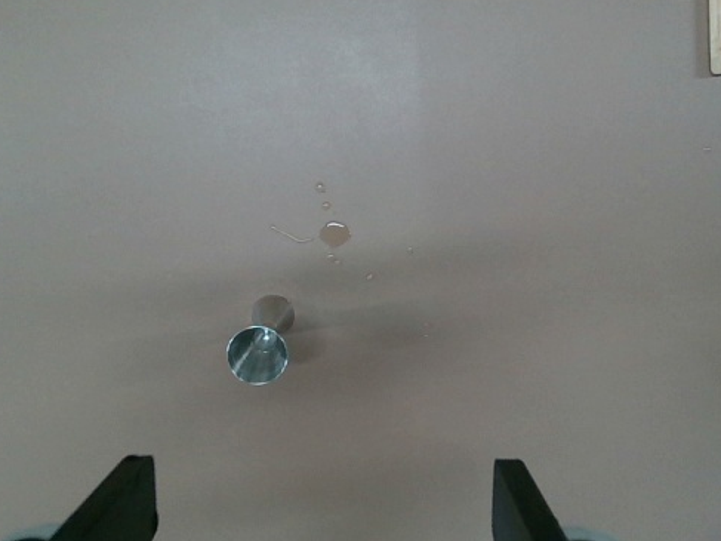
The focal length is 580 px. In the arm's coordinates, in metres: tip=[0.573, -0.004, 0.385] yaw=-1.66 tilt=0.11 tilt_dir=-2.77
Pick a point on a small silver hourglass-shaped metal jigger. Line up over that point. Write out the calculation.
Small silver hourglass-shaped metal jigger: at (258, 354)
Going straight down, the gripper lands at: (332, 238)
Gap right in the picture ≈ -0.061 m
Gap up in the picture ≈ -0.075 m
Picture right, in the arm's axes = (cos(yaw), sin(yaw)) = (cos(-1.66), sin(-1.66)) = (-0.089, -0.996)
Picture up, in the arm's axes = (-sin(yaw), cos(yaw)) = (0.996, -0.089)
Move = gap right * picture right + gap up * picture up = -0.061 * (-0.089, -0.996) + (-0.075) * (0.996, -0.089) = (-0.069, 0.067) m
Target = tip + move = (0.573, -0.004) + (-0.069, 0.067) = (0.504, 0.063) m
Length of the move = sqrt((-0.069)^2 + 0.067^2) = 0.096 m
Lined up before the move (within 0.02 m)? 0.096 >= 0.02, so no
